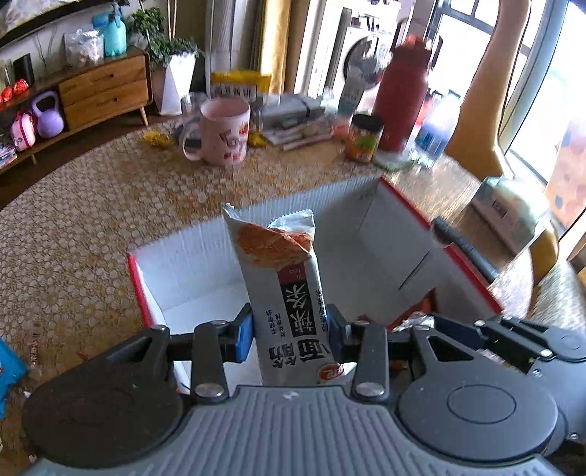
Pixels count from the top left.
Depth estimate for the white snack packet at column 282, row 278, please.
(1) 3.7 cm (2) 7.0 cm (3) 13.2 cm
(3)
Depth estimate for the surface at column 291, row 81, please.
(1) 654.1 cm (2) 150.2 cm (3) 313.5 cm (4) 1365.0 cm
(2)
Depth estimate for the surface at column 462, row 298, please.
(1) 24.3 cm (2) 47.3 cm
(1)
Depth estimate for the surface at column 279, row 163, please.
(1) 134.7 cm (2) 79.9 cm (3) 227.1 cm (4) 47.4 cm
(4)
